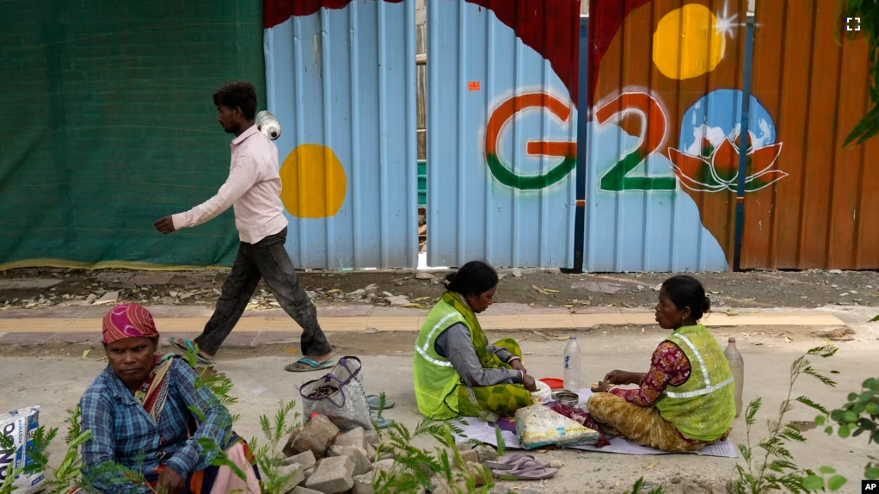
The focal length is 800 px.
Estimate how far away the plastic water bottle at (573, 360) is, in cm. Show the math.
Edges: (572, 335), (572, 392)
True span ≈ 33.9 cm
Span in pixels = 392 - 335 = 57 px
Depth = focal length * true span / span in pixels = 800 * 33.9 / 57 = 475.8 cm
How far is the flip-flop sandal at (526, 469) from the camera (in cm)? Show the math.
Edges: (490, 468), (556, 468)
True span ≈ 30.8 cm
Span in pixels = 556 - 490 = 66 px
Depth = focal length * true span / span in pixels = 800 * 30.8 / 66 = 373.3 cm
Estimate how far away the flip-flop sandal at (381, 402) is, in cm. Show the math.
Edges: (366, 402), (394, 402)
True span ≈ 16.0 cm
Span in pixels = 394 - 366 = 28 px
Depth = focal length * true span / span in pixels = 800 * 16.0 / 28 = 457.1 cm
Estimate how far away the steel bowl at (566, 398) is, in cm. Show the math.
Edges: (553, 394), (578, 401)
True span ≈ 14.4 cm
Span in pixels = sqrt((578 - 553)^2 + (401 - 394)^2) = 26 px
Depth = focal length * true span / span in pixels = 800 * 14.4 / 26 = 443.1 cm
